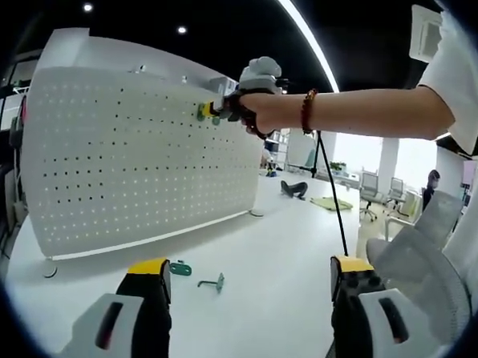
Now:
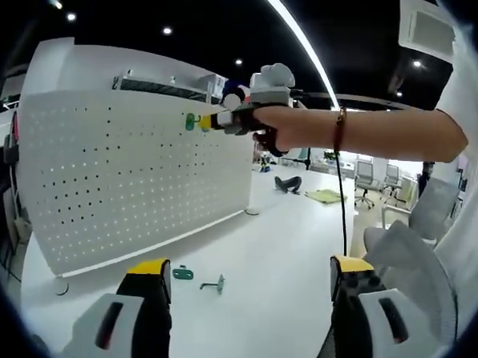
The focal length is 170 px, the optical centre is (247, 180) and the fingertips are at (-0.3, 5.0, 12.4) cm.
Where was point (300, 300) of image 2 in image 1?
[302, 305]
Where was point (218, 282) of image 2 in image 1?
[217, 281]
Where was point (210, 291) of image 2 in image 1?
[209, 289]
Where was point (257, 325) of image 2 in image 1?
[258, 329]
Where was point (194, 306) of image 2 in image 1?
[192, 304]
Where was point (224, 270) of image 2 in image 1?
[224, 269]
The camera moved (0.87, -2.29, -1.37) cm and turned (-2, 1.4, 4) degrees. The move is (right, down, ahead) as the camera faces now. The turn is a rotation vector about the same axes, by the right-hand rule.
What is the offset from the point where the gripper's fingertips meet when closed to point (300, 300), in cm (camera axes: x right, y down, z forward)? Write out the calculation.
Match in image 1: (302, 305)
Lens distortion: too large to triangulate
Depth by eye ≈ 25.5 cm
Right of the camera ≈ 10.2 cm
Down from the camera ≈ 23.1 cm
Offset = (right, down, depth) - fingertips = (10.2, 23.1, 25.5) - (-0.3, 5.0, 12.4) = (10.5, 18.1, 13.1) cm
Between the fingers? no
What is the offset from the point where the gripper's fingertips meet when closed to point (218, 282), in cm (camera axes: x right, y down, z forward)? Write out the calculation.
Match in image 1: (217, 281)
Lens distortion: too large to triangulate
Depth by eye ≈ 29.6 cm
Right of the camera ≈ -5.9 cm
Down from the camera ≈ 20.7 cm
Offset = (right, down, depth) - fingertips = (-5.9, 20.7, 29.6) - (-0.3, 5.0, 12.4) = (-5.6, 15.7, 17.2) cm
Between the fingers? no
